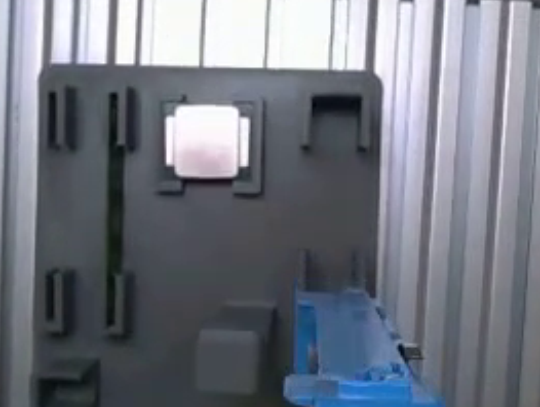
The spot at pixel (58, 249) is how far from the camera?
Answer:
approximately 496 millimetres
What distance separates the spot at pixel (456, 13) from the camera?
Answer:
approximately 489 millimetres
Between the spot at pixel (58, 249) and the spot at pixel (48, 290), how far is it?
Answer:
approximately 32 millimetres
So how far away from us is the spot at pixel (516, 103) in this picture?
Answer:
approximately 488 millimetres
